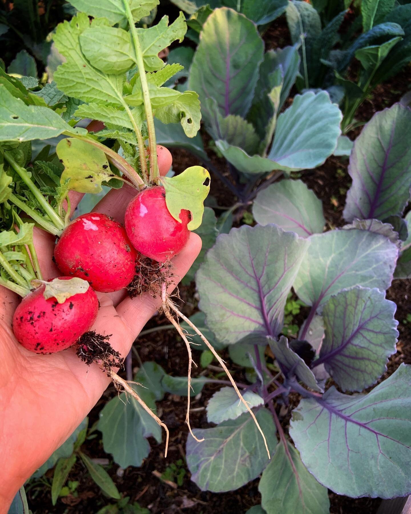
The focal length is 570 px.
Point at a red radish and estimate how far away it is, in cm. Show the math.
Location: (54, 319)
Endpoints: (14, 332), (98, 305)
Span in pixels = sqrt((98 - 14)^2 + (332 - 305)^2) = 88 px
Real span: about 3.8 cm
Depth = focal length * real span / span in pixels = 570 * 3.8 / 88 = 24.6 cm
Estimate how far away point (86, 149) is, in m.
0.254
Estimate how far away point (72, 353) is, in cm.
27.4
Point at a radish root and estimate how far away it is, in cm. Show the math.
Location: (221, 362)
Endpoints: (163, 294), (269, 457)
Span in pixels = sqrt((269 - 163)^2 + (457 - 294)^2) = 194 px
Real span: about 9.6 cm
Depth = focal length * real span / span in pixels = 570 * 9.6 / 194 = 28.2 cm
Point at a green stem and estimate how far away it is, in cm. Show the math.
Location: (138, 142)
Endpoints: (123, 98), (147, 182)
Span in pixels = sqrt((147 - 123)^2 + (182 - 98)^2) = 87 px
Real span: about 3.9 cm
Depth = focal length * real span / span in pixels = 570 * 3.9 / 87 = 25.6 cm
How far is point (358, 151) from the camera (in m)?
0.329
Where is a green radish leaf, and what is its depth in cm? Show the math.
Location: (81, 67)
Endpoints: (64, 22), (105, 103)
Span in pixels = sqrt((105 - 64)^2 + (103 - 22)^2) = 91 px
Real span: about 3.8 cm
Depth = focal length * real span / span in pixels = 570 * 3.8 / 91 = 23.8 cm
